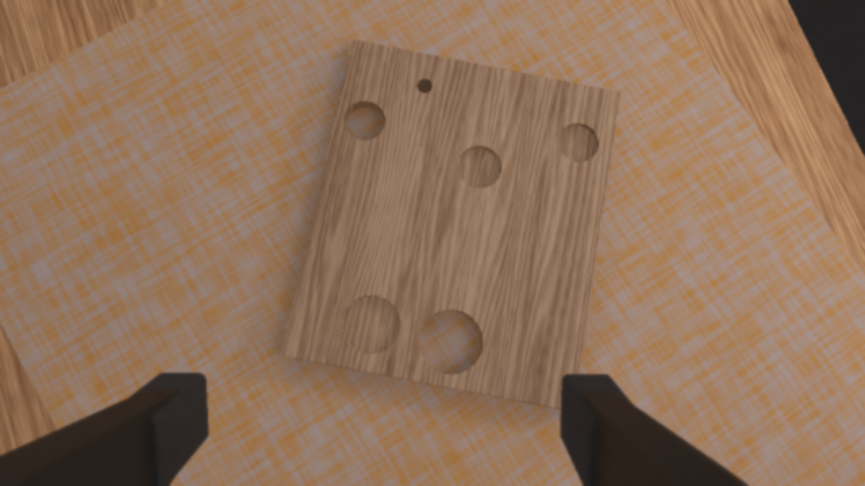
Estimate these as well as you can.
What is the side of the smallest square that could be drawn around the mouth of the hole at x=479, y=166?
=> 26mm
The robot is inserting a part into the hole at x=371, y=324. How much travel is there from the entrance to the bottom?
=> 4mm
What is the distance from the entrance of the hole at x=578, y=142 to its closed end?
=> 4mm
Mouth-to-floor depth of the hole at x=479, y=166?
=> 6mm
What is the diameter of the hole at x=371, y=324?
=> 32mm
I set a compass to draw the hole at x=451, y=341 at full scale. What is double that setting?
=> 36mm
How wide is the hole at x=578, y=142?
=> 24mm
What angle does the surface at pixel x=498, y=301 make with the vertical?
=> 90 deg
